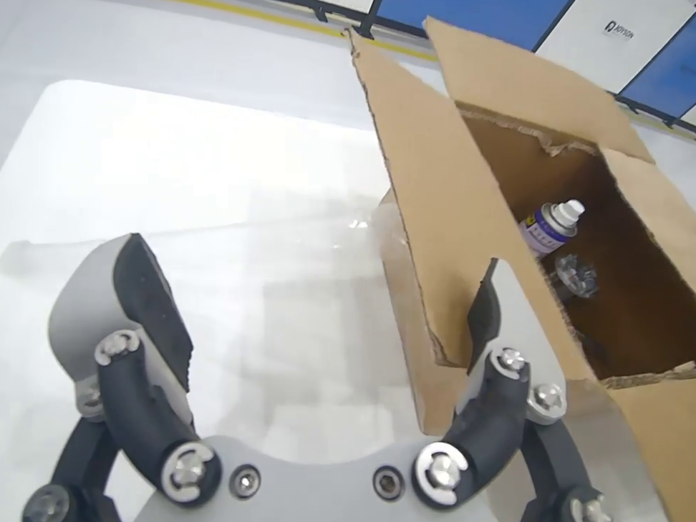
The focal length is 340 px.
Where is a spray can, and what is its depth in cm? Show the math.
Position in the image: (548, 220)
Edge pixels: (542, 206), (566, 242)
Size in the image = √((566 − 542)² + (242 − 206)²) = 43 px
True size ≈ 4.4 cm
Depth = focal length × true size ÷ size in the image = 340 × 4.4 ÷ 43 = 34.8 cm
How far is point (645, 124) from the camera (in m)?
3.288
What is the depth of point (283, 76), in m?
1.668
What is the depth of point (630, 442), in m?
0.346
